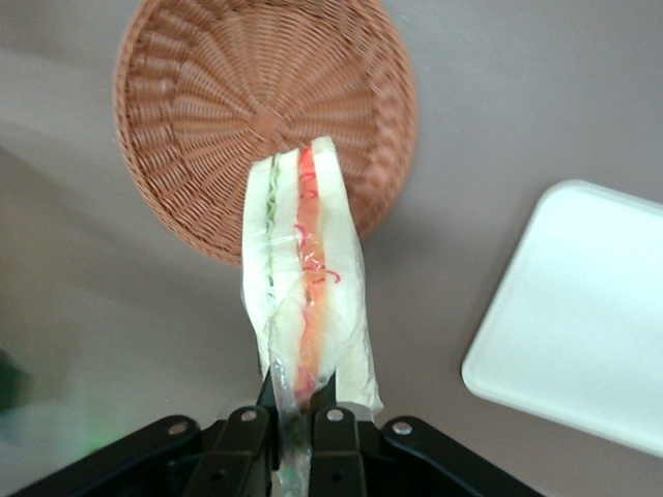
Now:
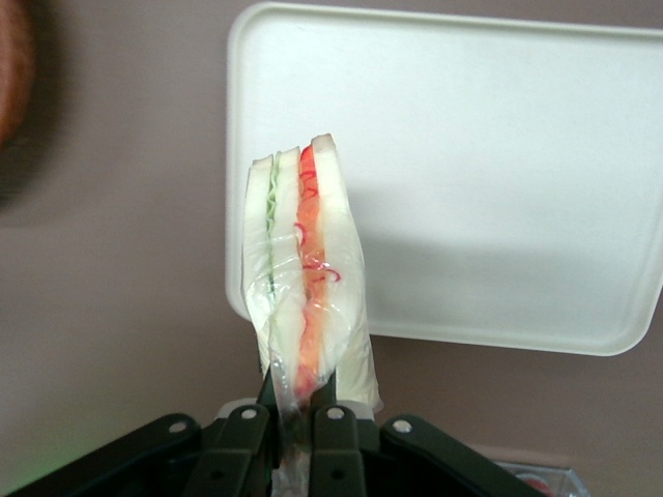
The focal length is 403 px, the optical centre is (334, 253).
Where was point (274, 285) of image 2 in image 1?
moved
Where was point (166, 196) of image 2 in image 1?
[438, 287]
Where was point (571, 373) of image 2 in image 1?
out of view
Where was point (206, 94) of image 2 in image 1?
[501, 226]
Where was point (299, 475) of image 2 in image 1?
moved
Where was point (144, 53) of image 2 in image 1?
[465, 186]
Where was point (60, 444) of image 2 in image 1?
hidden
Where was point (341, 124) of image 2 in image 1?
[598, 272]
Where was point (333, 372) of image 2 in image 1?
moved
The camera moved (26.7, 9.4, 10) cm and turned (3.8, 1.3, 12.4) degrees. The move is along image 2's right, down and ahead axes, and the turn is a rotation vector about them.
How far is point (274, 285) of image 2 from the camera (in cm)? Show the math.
Same point in image 1: it moved, so can't triangulate
Estimated depth: about 15.7 cm
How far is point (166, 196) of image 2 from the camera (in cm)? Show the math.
Same point in image 1: (438, 287)
Lens distortion: small
Without the rotation = (438, 287) rotated by (-3.8, -1.3, -12.4) degrees = (437, 291)
Disparity in x = 437 - 166 = 271 px
Pixels from centre = 437 - 334 = 103 px
Depth = (focal length * move right - pixels from centre * move ahead) / disparity = (403 * 26.7 - 103 * 10) / 271 = (10760.1 - 1030) / 271 = 9730.1 / 271 = 35.9 cm
